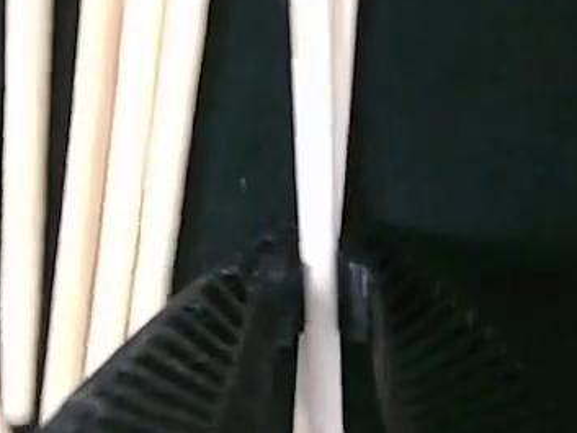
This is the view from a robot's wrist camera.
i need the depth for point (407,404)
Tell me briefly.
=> Close to 9.1 centimeters.
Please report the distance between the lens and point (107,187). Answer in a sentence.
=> The camera is 11.8 centimeters from point (107,187).
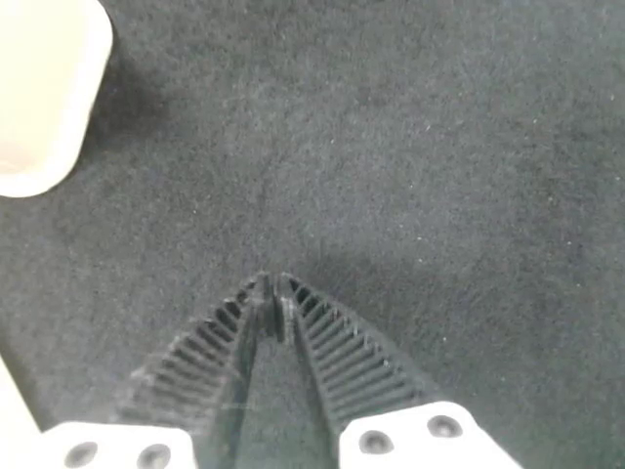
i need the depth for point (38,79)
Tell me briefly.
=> Close to 14.6 centimeters.
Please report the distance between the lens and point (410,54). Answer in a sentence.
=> The camera is 15.4 centimeters from point (410,54).
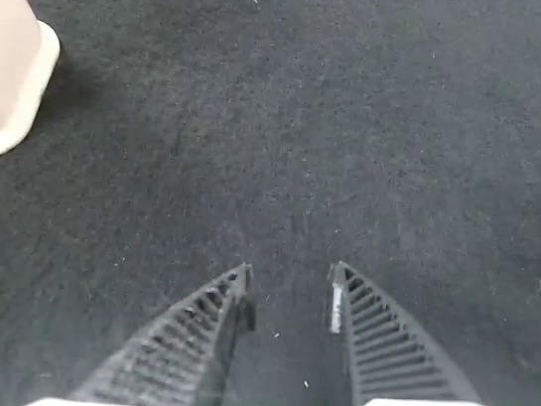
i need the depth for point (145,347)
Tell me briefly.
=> Close to 9.3 centimeters.
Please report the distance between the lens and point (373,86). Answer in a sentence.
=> The camera is 19.5 centimeters from point (373,86).
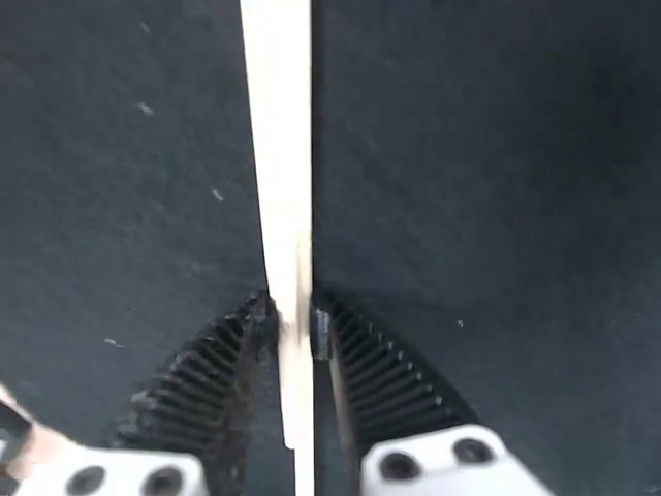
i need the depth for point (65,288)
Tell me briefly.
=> Close to 12.1 centimeters.
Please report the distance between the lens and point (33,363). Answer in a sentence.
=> The camera is 13.1 centimeters from point (33,363).
